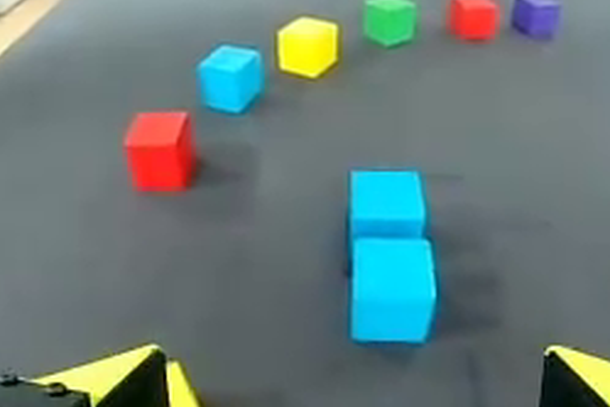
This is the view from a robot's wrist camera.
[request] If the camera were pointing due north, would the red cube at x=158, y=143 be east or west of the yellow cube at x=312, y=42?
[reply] west
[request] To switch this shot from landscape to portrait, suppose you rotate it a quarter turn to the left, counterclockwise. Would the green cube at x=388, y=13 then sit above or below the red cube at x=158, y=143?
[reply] above
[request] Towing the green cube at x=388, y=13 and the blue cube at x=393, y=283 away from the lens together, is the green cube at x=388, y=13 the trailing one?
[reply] no
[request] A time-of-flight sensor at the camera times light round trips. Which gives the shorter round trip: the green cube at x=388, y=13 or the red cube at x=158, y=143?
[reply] the red cube
